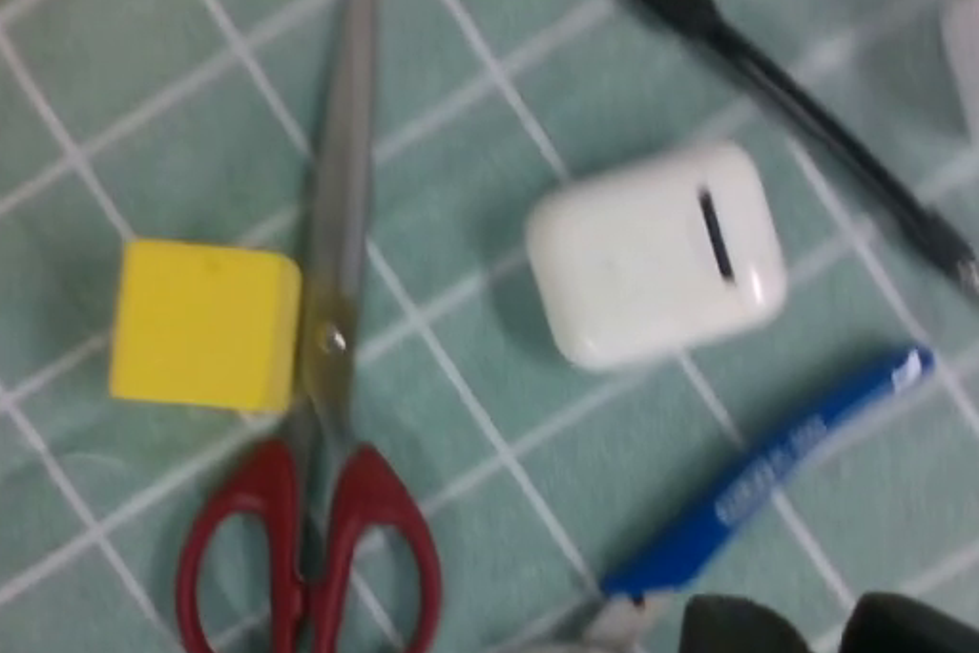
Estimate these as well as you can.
Determine the physical width of the white rounded earbud case.
=> 5.1 cm wide.
I'm curious how wide the yellow cube is.
=> My estimate is 3.9 cm.
Distance of the white rounded earbud case @ [655, 256] relative to the yellow cube @ [207, 327]?
=> Roughly 9.9 cm.
